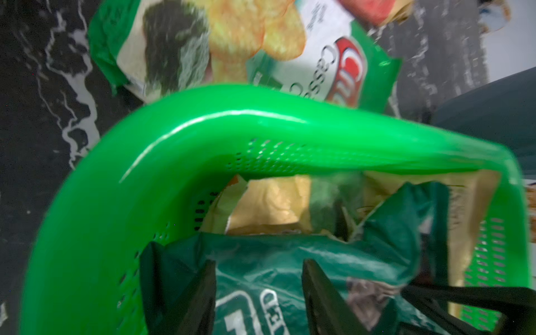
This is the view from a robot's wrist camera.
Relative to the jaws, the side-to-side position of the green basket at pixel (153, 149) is 3.9 cm left.
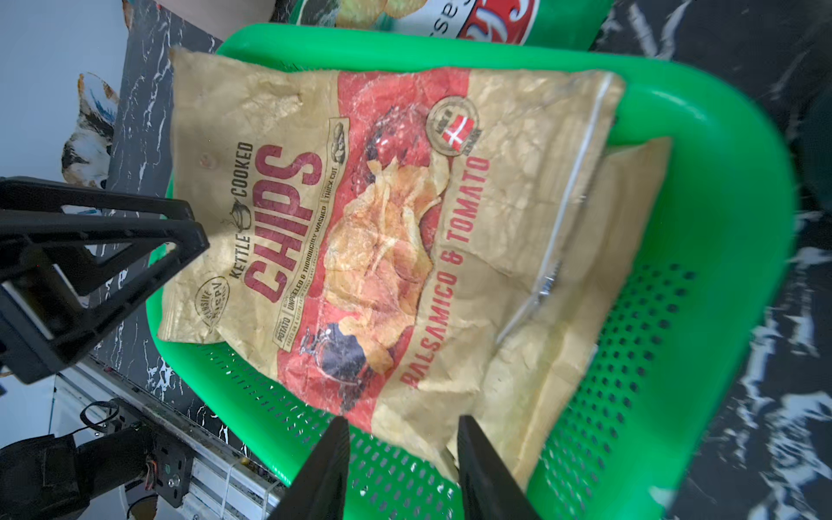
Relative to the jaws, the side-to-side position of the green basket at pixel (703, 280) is 11.8 cm right.
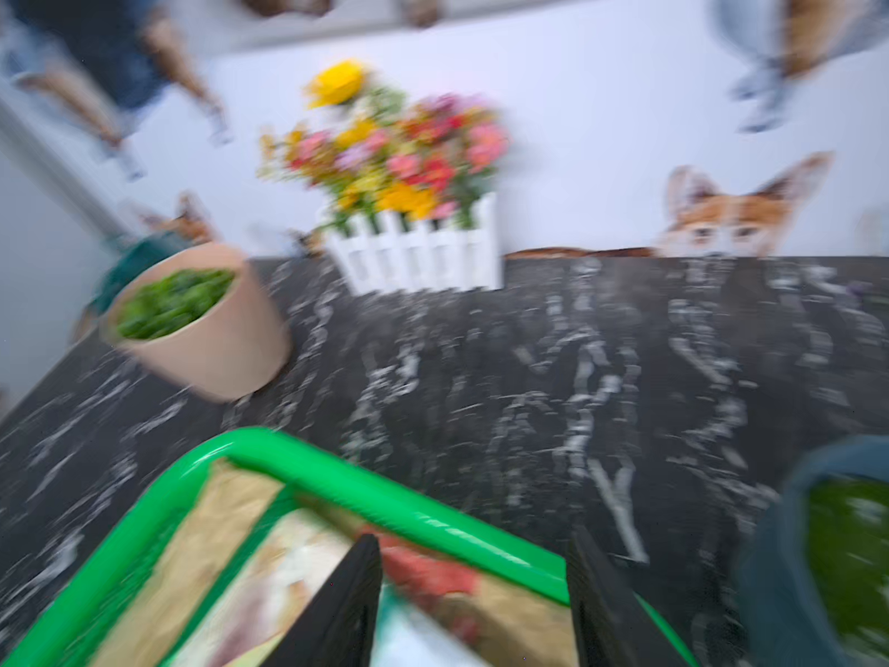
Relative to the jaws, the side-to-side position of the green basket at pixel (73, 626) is 25.8 cm left.
